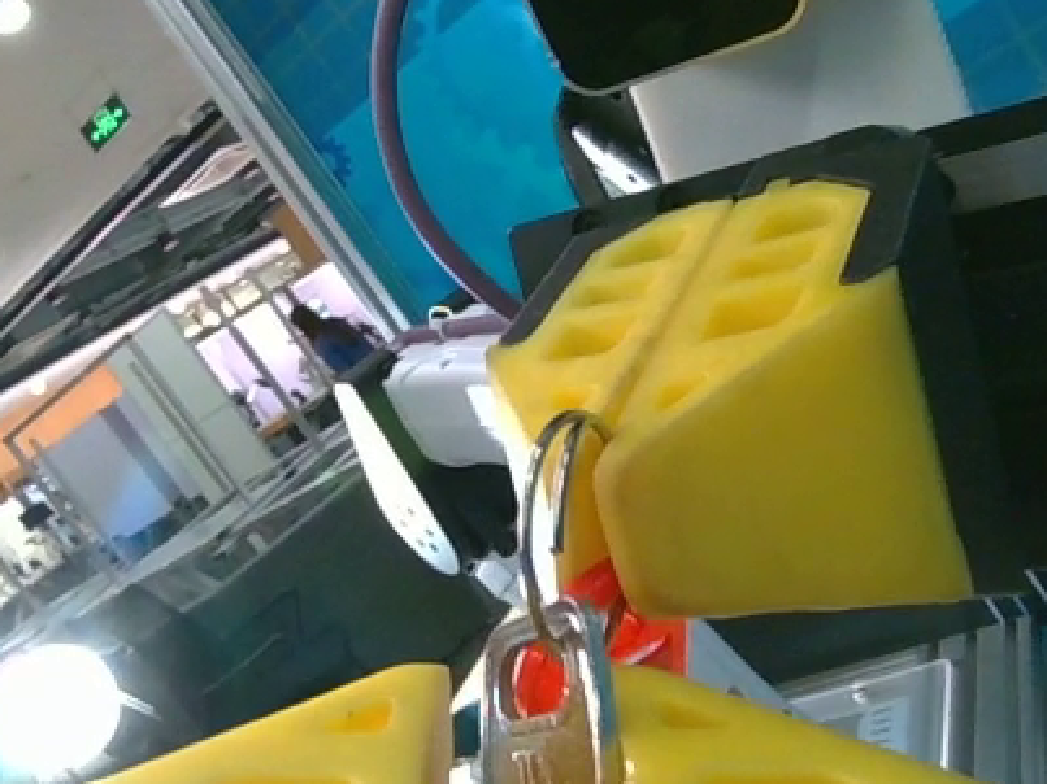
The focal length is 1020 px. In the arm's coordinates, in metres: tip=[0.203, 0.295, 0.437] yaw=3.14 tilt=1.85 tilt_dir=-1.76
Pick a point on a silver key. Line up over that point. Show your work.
Silver key: at (544, 735)
Where the gripper would land: (520, 712)
Gap right in the image ≈ 0.003 m
Gap up in the image ≈ -0.009 m
Image right, in the arm's axes = (cos(yaw), sin(yaw)) = (cos(3.14), sin(3.14)) = (-1.000, 0.002)
Image up, in the arm's axes = (-sin(yaw), cos(yaw)) = (-0.002, -1.000)
Move = gap right × image right + gap up × image up = 0.003 × (-1.000, 0.002) + (-0.009) × (-0.002, -1.000) = (-0.003, 0.009) m
New position = tip + move = (0.203, 0.295) + (-0.003, 0.009) = (0.200, 0.304) m
Distance to move = √((-0.003)² + 0.009²) = 0.009 m
Lined up before moving (within 0.02 m)? 0.009 < 0.02, so yes
